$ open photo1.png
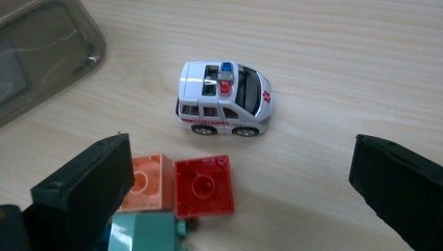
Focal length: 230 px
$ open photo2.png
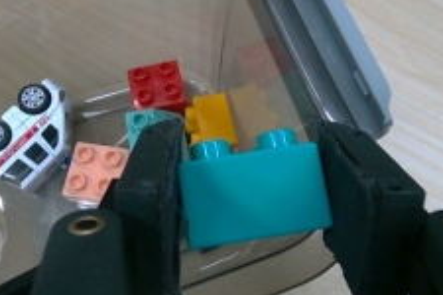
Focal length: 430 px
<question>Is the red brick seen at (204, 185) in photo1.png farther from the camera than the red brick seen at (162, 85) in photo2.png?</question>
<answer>No</answer>
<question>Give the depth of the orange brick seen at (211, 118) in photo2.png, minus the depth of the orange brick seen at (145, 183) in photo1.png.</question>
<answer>10.6 cm</answer>
